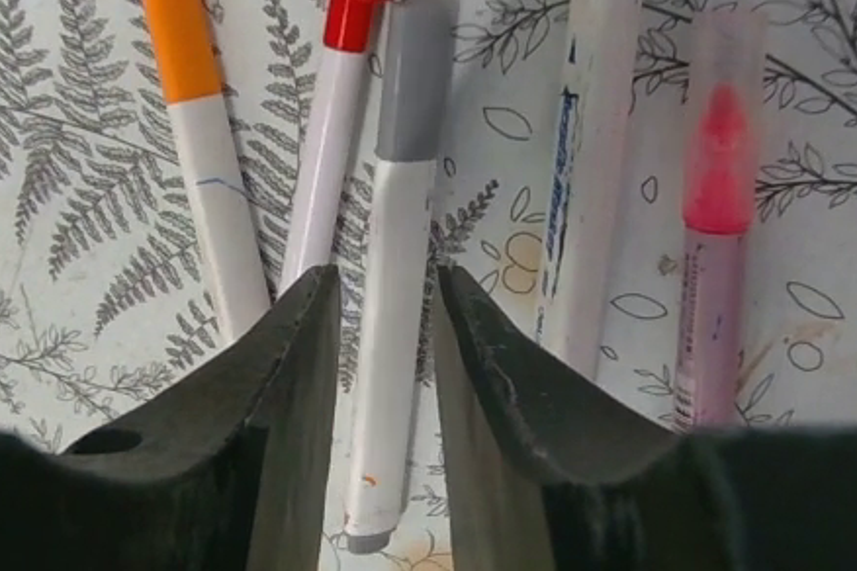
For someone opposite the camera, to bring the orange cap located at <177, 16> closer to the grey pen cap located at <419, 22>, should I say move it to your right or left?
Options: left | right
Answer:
left
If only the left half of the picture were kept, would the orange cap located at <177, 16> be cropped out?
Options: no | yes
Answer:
no
